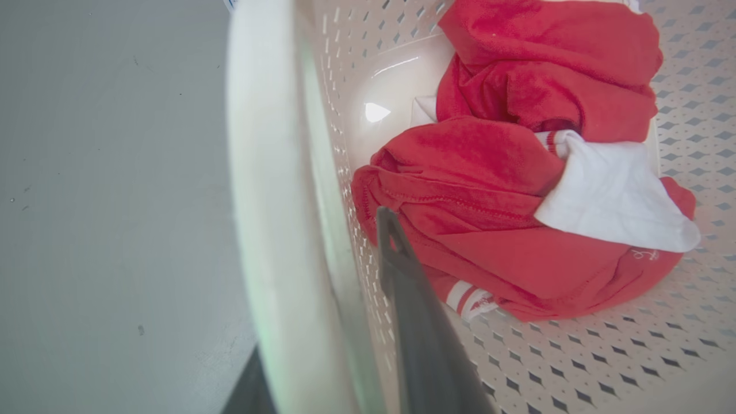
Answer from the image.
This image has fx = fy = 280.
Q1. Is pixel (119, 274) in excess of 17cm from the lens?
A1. yep

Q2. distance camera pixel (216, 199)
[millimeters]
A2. 415mm

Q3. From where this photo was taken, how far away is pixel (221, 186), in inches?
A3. 16.4in

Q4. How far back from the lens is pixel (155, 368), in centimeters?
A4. 38.8cm

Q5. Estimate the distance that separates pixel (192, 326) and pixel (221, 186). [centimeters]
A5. 20.7cm

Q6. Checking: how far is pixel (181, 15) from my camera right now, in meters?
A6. 0.437m

